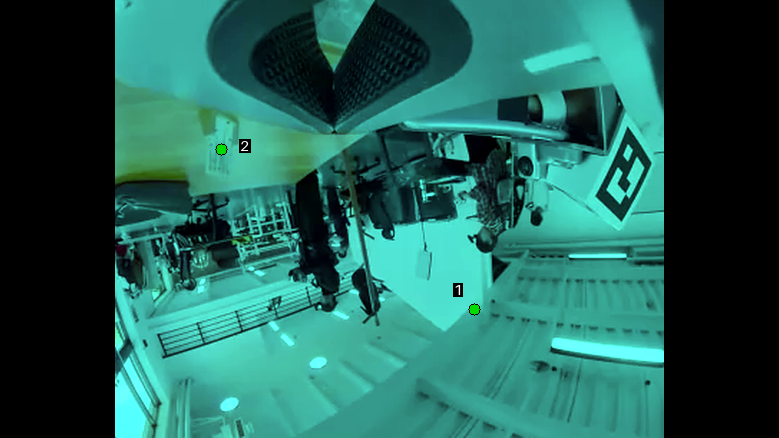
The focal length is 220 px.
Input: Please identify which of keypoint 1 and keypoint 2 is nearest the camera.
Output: Keypoint 2 is nearer the lens.
